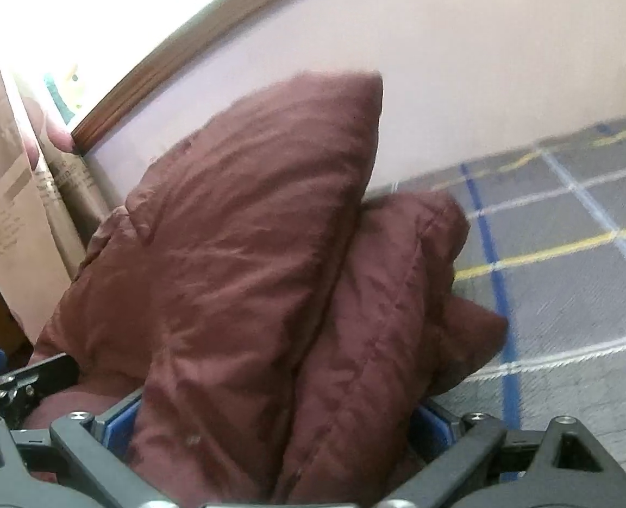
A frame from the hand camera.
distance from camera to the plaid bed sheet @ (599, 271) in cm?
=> 22.5 cm
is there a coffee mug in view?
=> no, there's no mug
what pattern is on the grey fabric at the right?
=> a plaid of blue, yellow and white lines
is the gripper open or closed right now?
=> the gripper is open, with its jaws spread wide apart.
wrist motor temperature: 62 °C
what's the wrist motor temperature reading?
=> 62 °C
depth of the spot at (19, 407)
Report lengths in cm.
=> 14.2 cm
